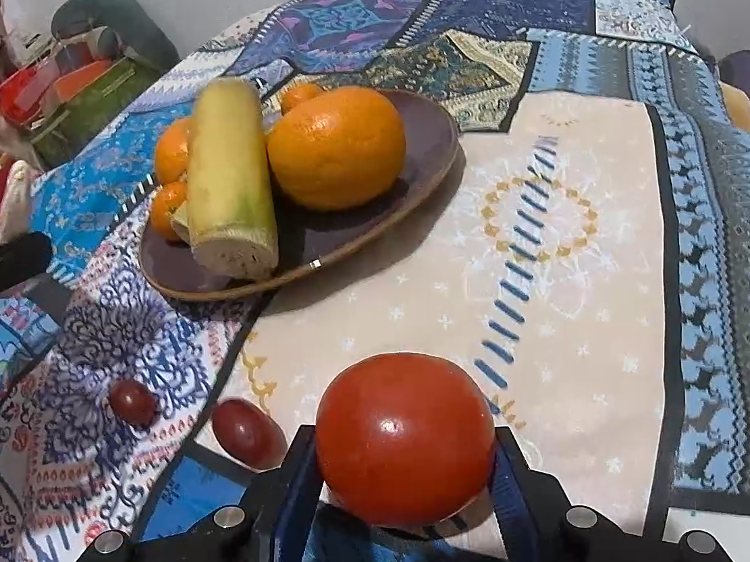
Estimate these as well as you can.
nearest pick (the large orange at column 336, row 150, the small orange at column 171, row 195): the large orange
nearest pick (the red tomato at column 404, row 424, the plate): the red tomato
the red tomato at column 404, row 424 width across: 0.046 meters
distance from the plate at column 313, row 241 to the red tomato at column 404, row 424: 0.119 meters
